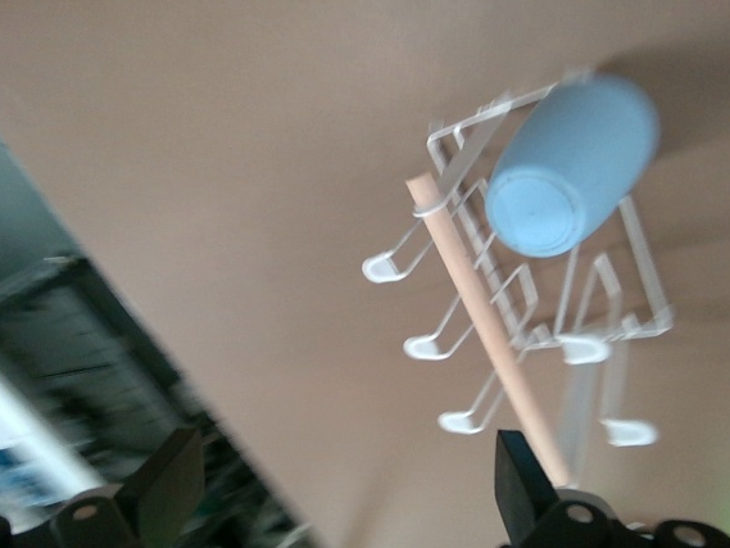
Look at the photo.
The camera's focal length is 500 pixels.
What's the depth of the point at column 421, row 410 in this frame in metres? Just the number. 0.633
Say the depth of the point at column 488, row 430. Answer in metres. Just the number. 0.600
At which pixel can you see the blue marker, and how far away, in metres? no blue marker in this image
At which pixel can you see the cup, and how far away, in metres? column 568, row 170, 0.232m
